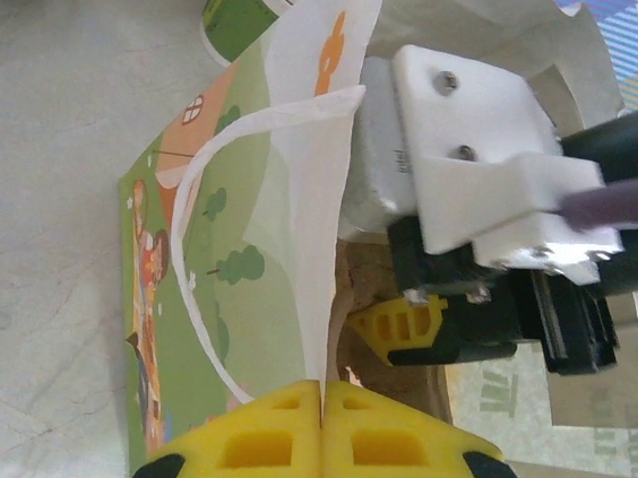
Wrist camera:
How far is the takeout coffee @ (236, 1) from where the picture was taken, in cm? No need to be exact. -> 31 cm.
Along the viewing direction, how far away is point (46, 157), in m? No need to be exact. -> Approximately 0.28 m.
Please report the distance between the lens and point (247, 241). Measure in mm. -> That's 137 mm.
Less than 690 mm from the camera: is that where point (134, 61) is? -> yep
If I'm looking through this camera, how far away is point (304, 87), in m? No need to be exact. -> It's about 0.11 m away.
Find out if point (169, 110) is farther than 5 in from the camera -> yep
